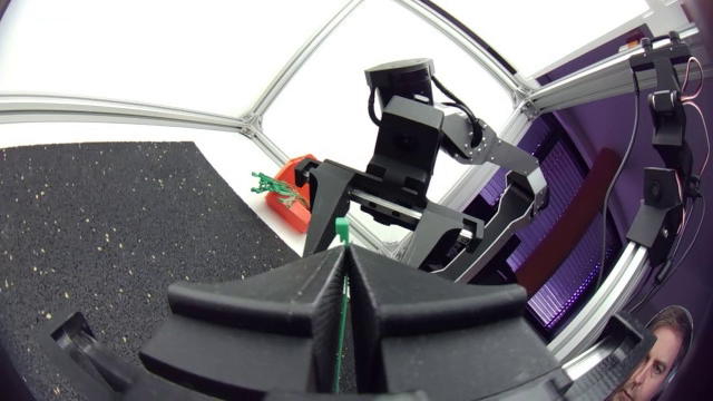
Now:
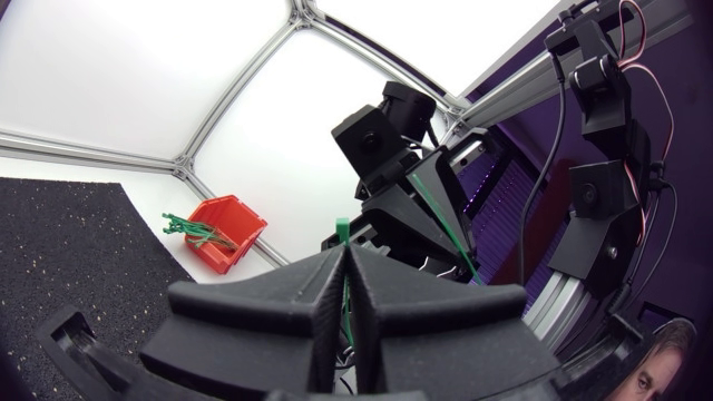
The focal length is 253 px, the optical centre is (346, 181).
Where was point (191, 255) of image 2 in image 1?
[274, 215]
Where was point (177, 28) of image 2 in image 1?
out of view
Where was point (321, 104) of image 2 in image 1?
hidden
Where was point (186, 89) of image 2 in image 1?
[261, 47]
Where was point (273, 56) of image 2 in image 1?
[347, 19]
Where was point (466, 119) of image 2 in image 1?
[534, 100]
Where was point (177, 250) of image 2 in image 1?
[261, 210]
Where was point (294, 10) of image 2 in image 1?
out of view
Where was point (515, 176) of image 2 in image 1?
[559, 158]
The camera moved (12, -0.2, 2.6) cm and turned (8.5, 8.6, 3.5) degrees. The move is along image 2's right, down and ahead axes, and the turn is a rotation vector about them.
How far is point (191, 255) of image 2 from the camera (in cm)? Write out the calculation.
In image 1: (274, 215)
Lens distortion: too large to triangulate
Depth ≈ 49.9 cm
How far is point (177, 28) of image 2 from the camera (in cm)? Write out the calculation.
In image 1: out of view, so can't triangulate
Depth ≈ 45.0 cm
